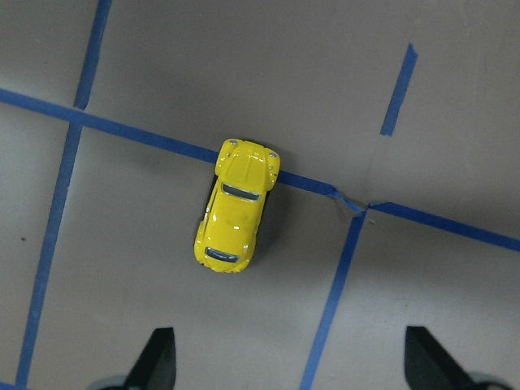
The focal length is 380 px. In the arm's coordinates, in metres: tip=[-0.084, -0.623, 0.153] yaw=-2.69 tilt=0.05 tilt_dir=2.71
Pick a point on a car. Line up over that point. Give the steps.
Car: at (248, 166)
Where the gripper would land: (271, 238)
Gap right in the image ~ -0.019 m
Gap up in the image ~ 0.062 m
Image right, in the arm's axes = (cos(yaw), sin(yaw)) = (cos(-2.69), sin(-2.69)) = (-0.900, -0.436)
Image up, in the arm's axes = (-sin(yaw), cos(yaw)) = (0.436, -0.900)
Move = gap right * image right + gap up * image up = -0.019 * (-0.900, -0.436) + 0.062 * (0.436, -0.900) = (0.044, -0.048) m
Target = tip + move = (-0.084, -0.623) + (0.044, -0.048) = (-0.040, -0.671) m
Length of the move = sqrt(0.044**2 + (-0.048)**2) = 0.065 m
Lined up already (within 0.02 m)? 0.065 >= 0.02, so no
